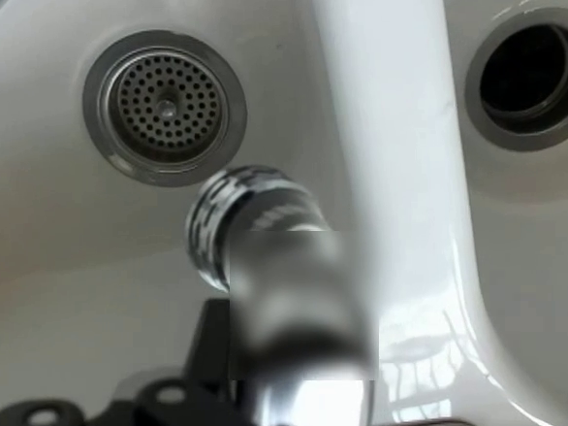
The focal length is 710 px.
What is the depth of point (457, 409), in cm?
38.9
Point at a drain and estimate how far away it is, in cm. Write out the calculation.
Location: (160, 94)
Edges: (83, 108), (244, 108)
Apparent size = 244 - 83 = 161 px
Physical size ≈ 11.5 cm
Depth = focal length · physical size / apparent size = 710 · 11.5 / 161 = 50.7 cm
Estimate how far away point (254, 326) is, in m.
0.147
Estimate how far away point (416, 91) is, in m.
0.305
